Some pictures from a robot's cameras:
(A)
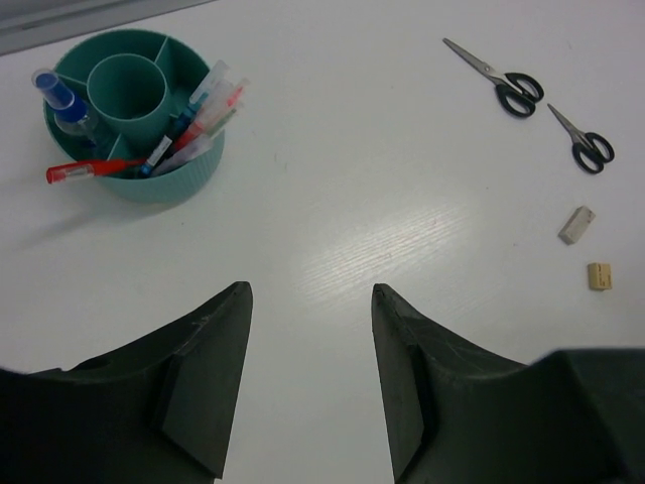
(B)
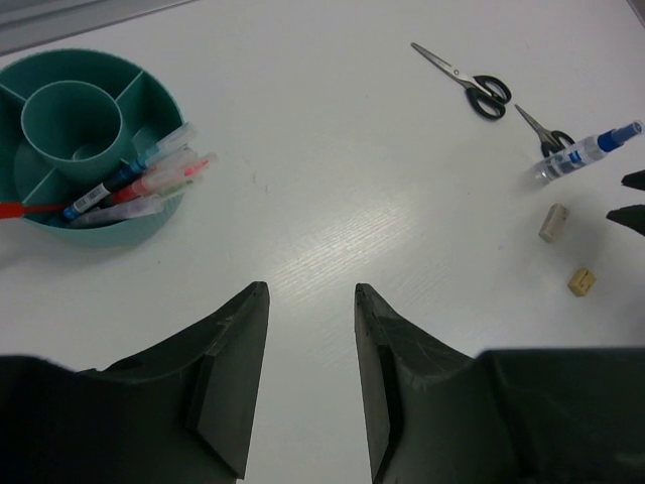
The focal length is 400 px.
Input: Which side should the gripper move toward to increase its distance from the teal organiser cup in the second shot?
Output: right
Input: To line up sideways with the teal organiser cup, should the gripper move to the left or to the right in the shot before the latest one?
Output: left
